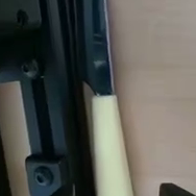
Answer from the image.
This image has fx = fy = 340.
What's the depth to the spot at (132, 35) in inches?
The spot at (132, 35) sits about 5.9 inches away.
Along the viewing direction, how far away is the spot at (100, 182) in inches?
About 5.9 inches from the camera.
Compute the depth of the spot at (58, 16) in camera coordinates. Report lengths in inches.
Looks like 4.5 inches.
Of the black frame rail at (58, 101) and the spot at (13, 96), which sits deeper in the scene?
The spot at (13, 96) sits farther back.
How far away does the spot at (178, 154) sit from the point where this was shot in inches?
Roughly 5.8 inches.
What is the distance between the camera and the spot at (109, 3) in inches?
It's roughly 6.0 inches from the lens.
